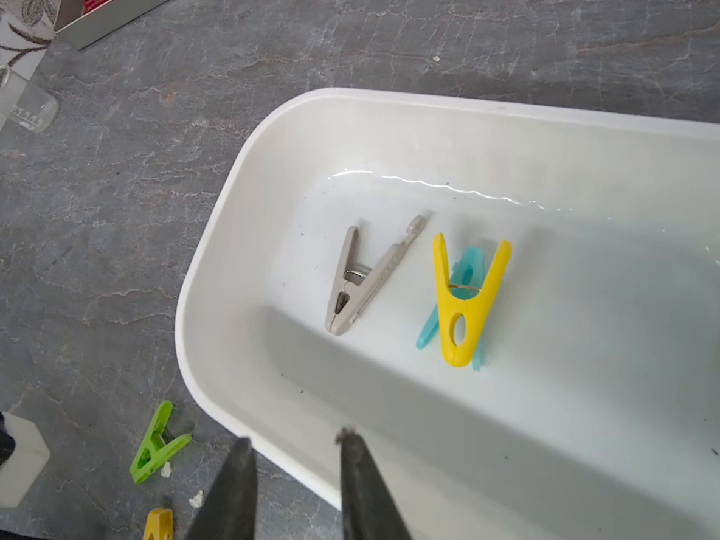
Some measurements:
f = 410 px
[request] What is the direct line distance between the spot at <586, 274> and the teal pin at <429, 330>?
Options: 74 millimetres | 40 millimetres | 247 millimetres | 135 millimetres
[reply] 74 millimetres
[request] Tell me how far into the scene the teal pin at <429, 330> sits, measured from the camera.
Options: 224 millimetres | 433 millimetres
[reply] 224 millimetres
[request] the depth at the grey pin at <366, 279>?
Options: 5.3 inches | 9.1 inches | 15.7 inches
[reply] 9.1 inches
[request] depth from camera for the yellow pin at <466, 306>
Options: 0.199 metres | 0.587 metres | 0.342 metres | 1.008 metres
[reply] 0.199 metres
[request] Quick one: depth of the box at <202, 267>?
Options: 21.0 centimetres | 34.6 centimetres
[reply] 21.0 centimetres
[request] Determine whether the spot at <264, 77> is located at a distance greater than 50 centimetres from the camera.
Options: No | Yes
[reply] No
